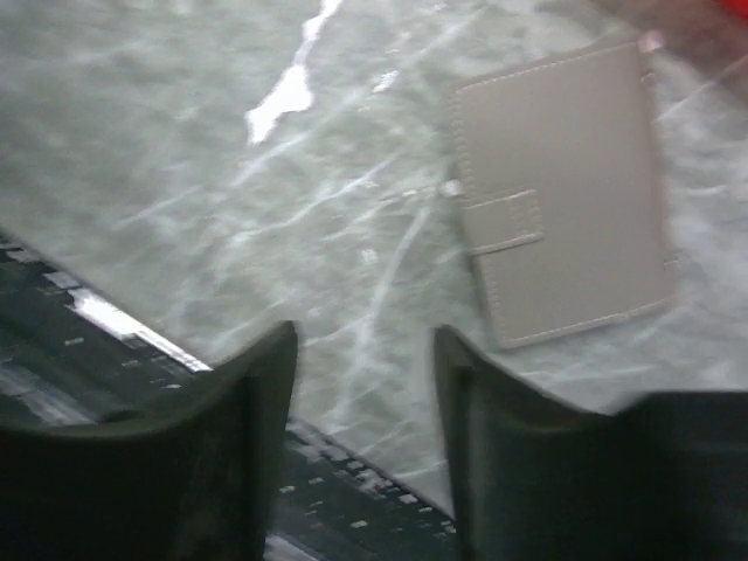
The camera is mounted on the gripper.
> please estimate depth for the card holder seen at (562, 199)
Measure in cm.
19.5 centimetres
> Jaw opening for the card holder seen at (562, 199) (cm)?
8.3 centimetres
